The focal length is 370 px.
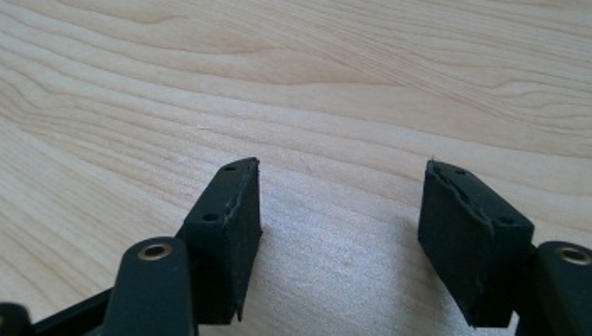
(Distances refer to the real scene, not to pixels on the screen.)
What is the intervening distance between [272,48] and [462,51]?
0.274ft

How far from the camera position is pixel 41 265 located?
10.5 centimetres

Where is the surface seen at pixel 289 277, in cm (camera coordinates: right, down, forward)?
(-0.2, 3.0, 10.1)

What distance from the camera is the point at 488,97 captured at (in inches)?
5.57

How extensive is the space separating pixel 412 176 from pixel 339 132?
3.0cm

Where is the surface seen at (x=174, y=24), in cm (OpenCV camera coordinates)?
(-5.6, -6.6, 17.4)

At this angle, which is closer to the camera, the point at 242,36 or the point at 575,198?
the point at 575,198

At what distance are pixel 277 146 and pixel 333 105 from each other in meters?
0.029

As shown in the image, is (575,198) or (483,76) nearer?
(575,198)

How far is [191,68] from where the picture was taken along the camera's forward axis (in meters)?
0.154

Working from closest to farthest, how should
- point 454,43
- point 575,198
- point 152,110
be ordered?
point 575,198, point 152,110, point 454,43

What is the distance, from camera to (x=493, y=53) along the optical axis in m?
0.157

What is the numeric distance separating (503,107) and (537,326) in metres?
0.100

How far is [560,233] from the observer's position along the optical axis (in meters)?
0.106

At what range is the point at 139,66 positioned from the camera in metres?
0.156

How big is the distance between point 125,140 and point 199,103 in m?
0.030

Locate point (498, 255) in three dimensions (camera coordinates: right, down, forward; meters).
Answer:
(0.038, 0.016, 0.066)

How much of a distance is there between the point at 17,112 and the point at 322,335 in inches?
5.38

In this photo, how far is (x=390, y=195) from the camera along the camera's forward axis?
0.116 m

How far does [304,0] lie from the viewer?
184 mm

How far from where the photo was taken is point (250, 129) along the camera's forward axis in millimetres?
134

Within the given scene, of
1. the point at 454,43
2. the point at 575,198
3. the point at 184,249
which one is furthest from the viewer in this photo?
the point at 454,43
